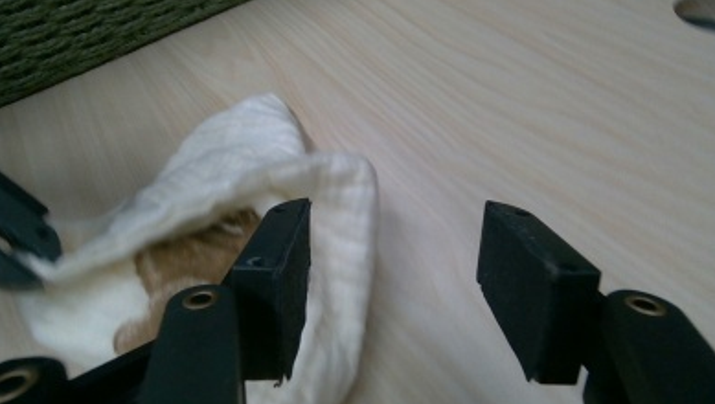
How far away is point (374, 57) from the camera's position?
0.265 metres

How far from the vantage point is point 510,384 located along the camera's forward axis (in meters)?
0.147

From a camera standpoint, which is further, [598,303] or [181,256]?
[181,256]

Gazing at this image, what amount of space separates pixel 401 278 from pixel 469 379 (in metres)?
0.048

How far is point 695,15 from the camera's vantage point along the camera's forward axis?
10.71 inches

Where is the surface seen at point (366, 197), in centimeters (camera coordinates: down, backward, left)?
(-0.2, -15.7, -0.4)

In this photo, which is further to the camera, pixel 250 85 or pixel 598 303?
pixel 250 85

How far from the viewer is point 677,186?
0.617 ft

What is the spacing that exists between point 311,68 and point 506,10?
14.5cm

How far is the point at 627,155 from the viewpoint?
201 mm

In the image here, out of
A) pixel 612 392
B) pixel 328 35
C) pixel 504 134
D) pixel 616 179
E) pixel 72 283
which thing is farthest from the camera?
pixel 328 35

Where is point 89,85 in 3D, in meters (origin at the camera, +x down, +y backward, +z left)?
(-0.084, -0.283, 0.192)

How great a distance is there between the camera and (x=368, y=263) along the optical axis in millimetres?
157

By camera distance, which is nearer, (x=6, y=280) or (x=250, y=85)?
(x=6, y=280)

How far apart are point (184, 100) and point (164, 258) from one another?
0.136m

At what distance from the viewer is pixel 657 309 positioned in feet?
0.215

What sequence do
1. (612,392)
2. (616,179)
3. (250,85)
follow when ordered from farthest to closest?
(250,85) → (616,179) → (612,392)

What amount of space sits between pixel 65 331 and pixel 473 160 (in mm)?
202

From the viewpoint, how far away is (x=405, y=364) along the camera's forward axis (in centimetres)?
15.4

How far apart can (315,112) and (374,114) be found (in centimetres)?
3.6

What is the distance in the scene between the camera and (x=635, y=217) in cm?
18.1

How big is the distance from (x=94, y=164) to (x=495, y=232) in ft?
0.783

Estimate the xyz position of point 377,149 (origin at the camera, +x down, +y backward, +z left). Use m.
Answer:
(-0.029, -0.219, -0.011)
